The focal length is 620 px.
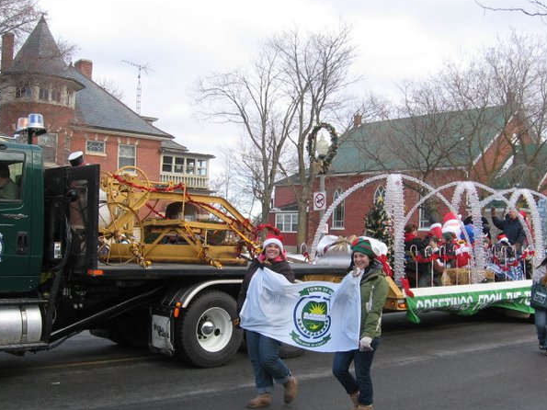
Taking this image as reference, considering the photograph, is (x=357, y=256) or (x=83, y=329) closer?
(x=357, y=256)

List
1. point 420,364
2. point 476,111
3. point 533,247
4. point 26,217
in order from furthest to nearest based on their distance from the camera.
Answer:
point 476,111 > point 533,247 > point 420,364 > point 26,217

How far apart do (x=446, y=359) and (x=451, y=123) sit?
22.5 m

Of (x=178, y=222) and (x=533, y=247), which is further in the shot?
(x=533, y=247)

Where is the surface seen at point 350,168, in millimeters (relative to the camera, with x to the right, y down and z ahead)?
(5310, -2494, 42192)

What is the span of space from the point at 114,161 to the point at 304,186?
1173cm

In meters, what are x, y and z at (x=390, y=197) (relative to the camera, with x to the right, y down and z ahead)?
(2.16, -0.14, 11.30)

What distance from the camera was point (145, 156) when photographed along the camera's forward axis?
39015 millimetres

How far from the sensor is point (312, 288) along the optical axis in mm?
6179

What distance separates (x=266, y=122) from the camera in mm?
38800

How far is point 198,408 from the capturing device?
19.6 ft

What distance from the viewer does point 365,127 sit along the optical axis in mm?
35702

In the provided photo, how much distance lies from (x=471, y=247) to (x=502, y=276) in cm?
121

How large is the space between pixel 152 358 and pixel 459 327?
20.5 feet

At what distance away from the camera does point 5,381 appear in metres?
6.92

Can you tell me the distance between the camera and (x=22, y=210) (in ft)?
22.4

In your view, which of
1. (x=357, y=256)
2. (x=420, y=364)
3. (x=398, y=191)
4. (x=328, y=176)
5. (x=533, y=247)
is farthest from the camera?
(x=328, y=176)

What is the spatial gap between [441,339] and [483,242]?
9.88 ft

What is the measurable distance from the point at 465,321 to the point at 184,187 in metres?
7.16

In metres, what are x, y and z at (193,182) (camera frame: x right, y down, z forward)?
(-5.36, -1.51, 41.54)

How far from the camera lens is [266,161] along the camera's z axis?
39.2 m

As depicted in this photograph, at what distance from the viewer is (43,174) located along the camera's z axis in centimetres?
716

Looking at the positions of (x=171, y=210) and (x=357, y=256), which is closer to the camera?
(x=357, y=256)
